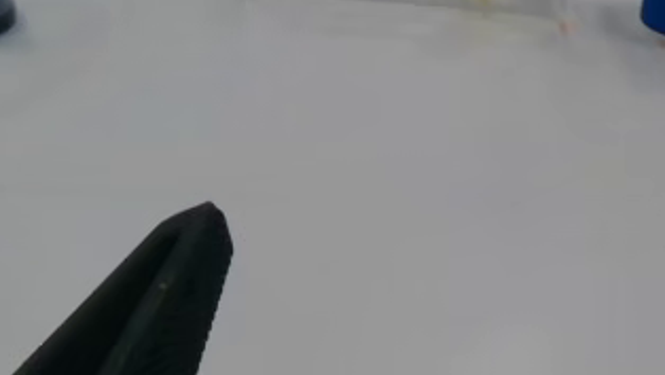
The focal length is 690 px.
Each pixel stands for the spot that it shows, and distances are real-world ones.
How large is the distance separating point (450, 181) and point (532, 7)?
227 millimetres

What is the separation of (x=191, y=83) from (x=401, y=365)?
0.790 ft

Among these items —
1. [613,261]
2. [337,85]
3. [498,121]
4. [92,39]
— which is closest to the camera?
[613,261]

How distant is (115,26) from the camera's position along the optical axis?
1.625 ft

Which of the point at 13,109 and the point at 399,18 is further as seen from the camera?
the point at 399,18

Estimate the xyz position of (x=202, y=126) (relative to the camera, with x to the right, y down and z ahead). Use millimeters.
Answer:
(-69, -33, 400)

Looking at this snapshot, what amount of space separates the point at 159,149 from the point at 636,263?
0.249 m

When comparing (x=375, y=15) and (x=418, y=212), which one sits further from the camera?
(x=375, y=15)

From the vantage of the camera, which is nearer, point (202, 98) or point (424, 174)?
point (424, 174)

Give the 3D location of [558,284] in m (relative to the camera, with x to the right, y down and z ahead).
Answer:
(0.101, 0.043, 0.295)

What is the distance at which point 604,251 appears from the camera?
1.022 ft

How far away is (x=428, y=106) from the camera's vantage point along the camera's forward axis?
0.413m

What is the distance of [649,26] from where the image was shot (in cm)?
49.5

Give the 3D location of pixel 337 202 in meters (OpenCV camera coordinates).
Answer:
(0.004, 0.008, 0.345)

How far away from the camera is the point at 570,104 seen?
0.415 metres

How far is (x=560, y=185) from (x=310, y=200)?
13.1cm

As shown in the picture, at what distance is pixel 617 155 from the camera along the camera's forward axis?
373 mm

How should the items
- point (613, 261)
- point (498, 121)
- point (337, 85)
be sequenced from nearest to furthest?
point (613, 261) → point (498, 121) → point (337, 85)

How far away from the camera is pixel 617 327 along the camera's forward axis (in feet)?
0.899

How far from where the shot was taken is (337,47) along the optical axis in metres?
0.473

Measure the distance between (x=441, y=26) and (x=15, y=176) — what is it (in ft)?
0.944

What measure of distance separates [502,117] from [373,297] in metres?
0.165

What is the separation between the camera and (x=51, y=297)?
11.80 inches
